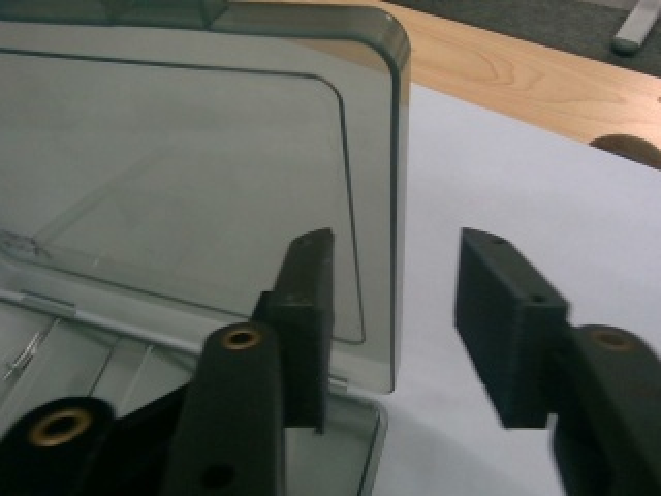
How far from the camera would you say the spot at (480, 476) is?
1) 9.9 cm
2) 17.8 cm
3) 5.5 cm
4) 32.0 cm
2
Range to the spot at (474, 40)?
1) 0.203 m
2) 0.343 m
2
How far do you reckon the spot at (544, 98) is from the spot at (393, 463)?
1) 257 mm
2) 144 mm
1
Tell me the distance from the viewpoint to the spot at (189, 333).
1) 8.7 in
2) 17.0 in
1
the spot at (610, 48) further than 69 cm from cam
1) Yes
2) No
1
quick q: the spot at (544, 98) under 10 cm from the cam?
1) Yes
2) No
2
